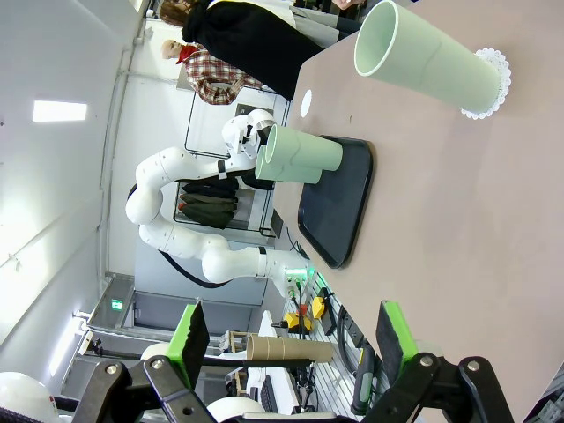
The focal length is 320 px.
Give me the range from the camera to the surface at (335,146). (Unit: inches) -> 27.1 in
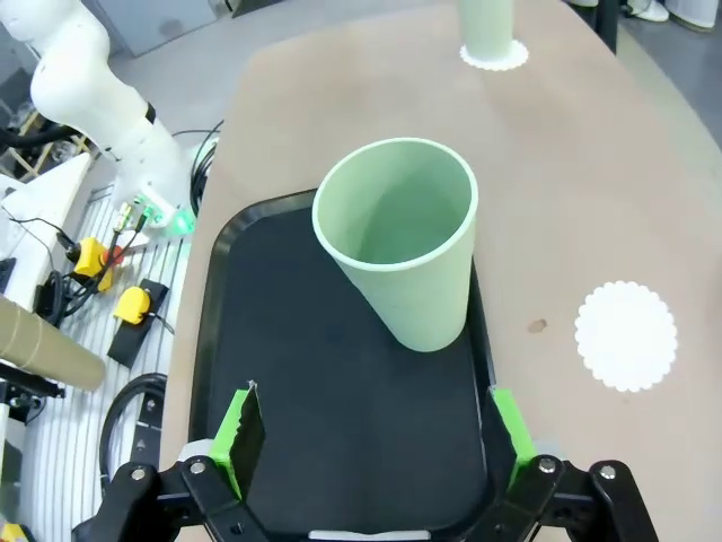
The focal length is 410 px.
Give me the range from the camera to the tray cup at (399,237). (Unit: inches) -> 11.6 in
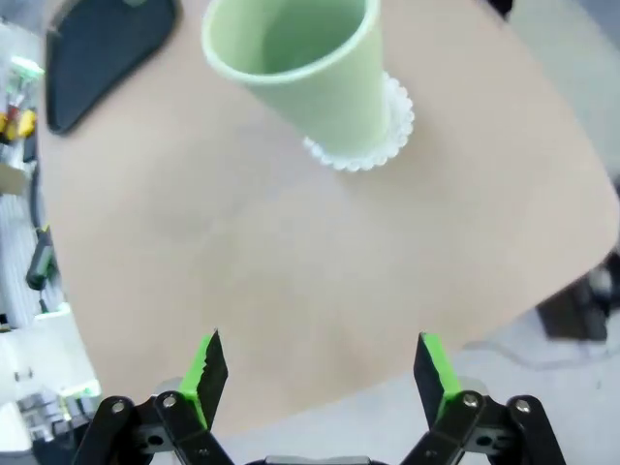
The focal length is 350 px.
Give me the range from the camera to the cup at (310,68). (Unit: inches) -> 5.2 in
